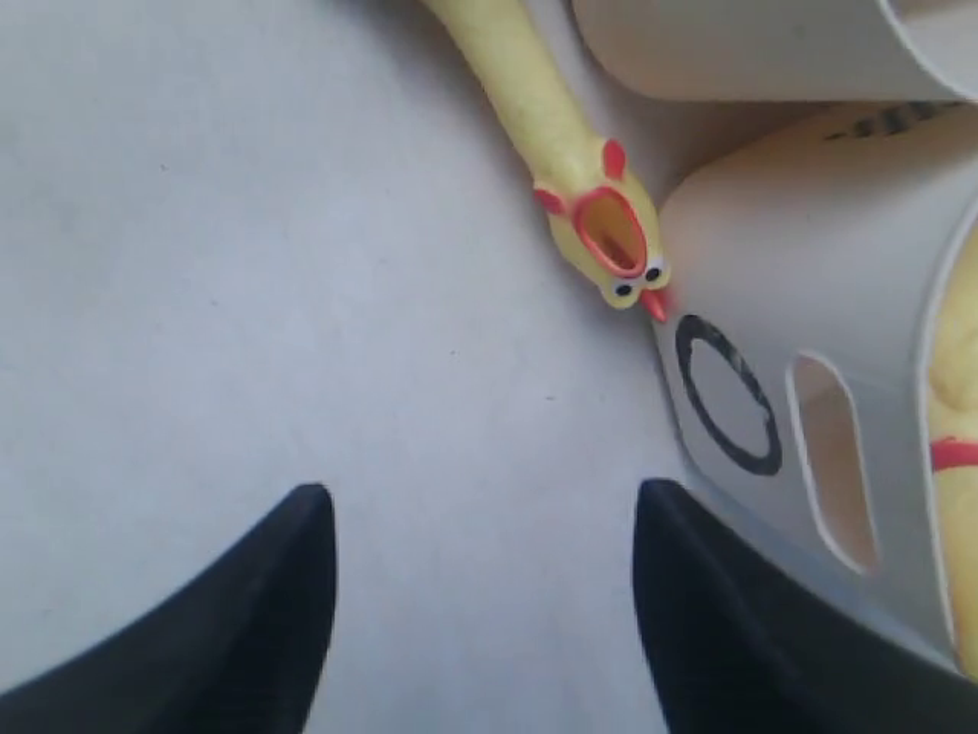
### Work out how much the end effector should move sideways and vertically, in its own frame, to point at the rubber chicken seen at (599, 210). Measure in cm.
4.1 centimeters to the right; 2.2 centimeters up.

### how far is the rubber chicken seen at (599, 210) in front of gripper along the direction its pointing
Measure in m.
Around 0.155 meters.

